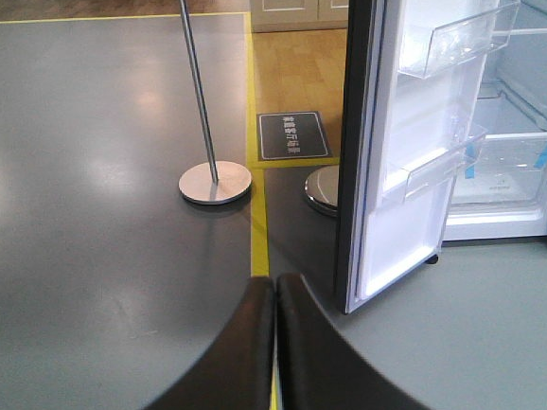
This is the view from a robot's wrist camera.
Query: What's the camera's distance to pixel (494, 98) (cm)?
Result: Approximately 156.1 cm
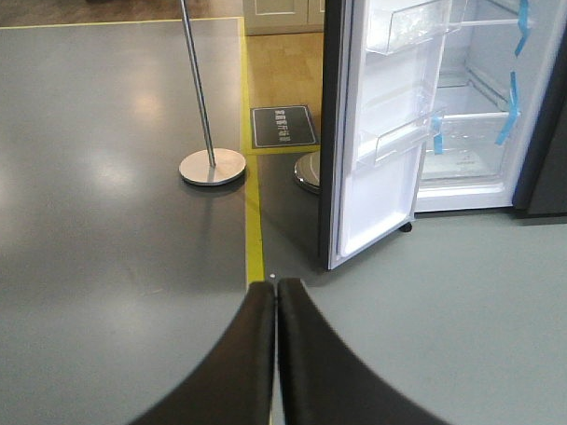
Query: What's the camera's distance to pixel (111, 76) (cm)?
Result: Approximately 273.5 cm
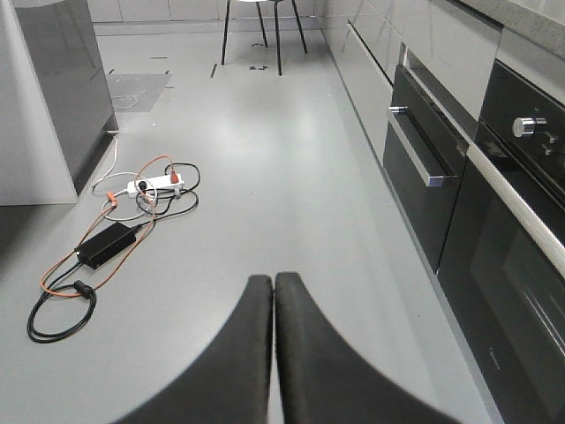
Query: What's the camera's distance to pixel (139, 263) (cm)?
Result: Approximately 141.9 cm
